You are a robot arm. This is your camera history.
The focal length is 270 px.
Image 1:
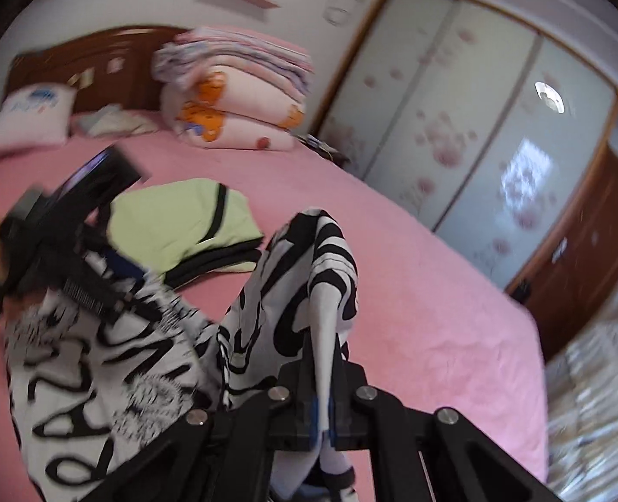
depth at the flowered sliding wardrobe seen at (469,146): 1.52m
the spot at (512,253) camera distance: 1.47m
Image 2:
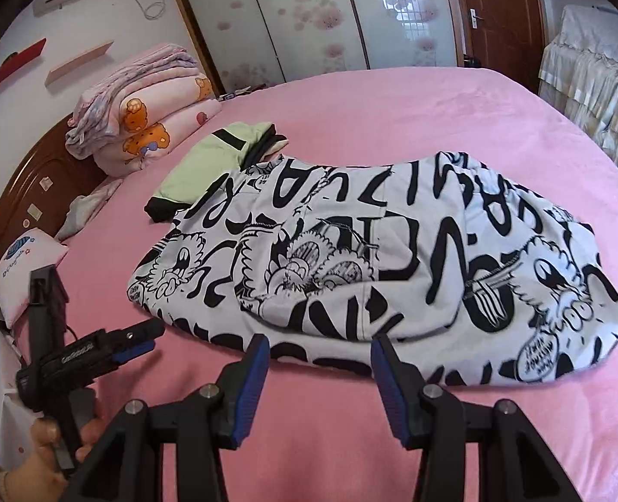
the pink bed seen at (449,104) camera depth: 0.60m
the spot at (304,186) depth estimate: 0.34m
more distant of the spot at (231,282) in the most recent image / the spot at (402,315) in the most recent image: The spot at (231,282) in the most recent image
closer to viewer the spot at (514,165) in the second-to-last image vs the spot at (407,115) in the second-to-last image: The spot at (514,165) in the second-to-last image
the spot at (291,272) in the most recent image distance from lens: 0.26m
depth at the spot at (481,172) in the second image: 0.29m
